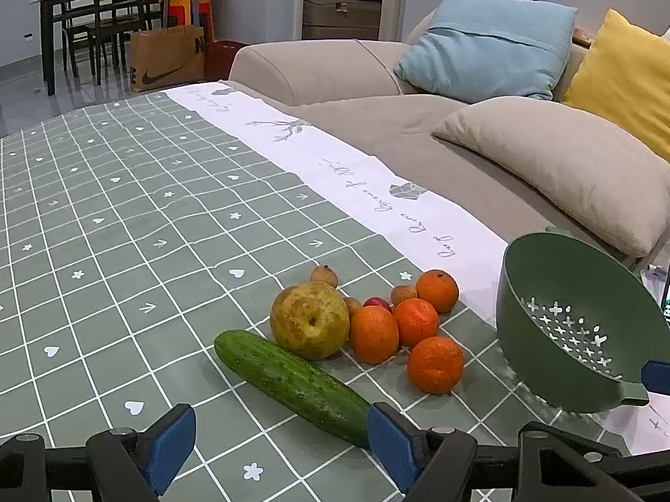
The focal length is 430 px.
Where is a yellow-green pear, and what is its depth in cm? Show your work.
Location: (309, 320)
Edges: (271, 333), (348, 311)
Size in pixels = √((348 − 271)² + (333 − 311)²) = 80 px
Actual size ≈ 6.2 cm
Depth = focal length × actual size ÷ size in pixels = 430 × 6.2 ÷ 80 = 33.3 cm
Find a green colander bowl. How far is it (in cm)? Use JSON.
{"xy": [573, 328], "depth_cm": 39.2}
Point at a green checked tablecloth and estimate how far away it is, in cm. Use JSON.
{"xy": [95, 248], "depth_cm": 45.9}
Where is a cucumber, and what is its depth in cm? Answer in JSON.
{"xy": [294, 387], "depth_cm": 29.9}
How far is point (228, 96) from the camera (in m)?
0.883
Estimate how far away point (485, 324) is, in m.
0.394
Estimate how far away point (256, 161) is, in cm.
62.1
